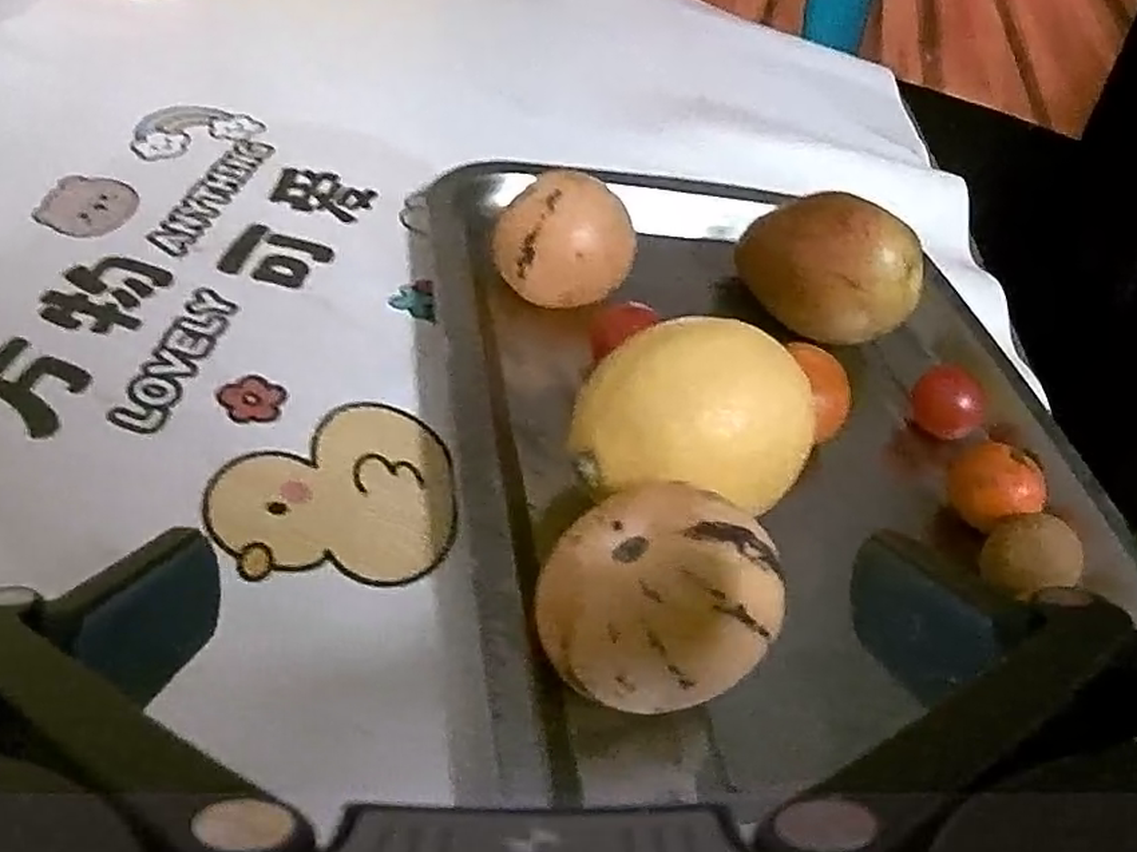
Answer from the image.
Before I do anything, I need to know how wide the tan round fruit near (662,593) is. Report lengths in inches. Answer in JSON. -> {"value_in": 2.0}
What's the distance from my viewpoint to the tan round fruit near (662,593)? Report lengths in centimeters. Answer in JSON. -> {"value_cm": 18.4}
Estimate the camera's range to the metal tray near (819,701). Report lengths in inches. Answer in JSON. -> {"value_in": 8.6}
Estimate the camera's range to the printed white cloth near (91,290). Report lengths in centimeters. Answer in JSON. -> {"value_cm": 28.2}
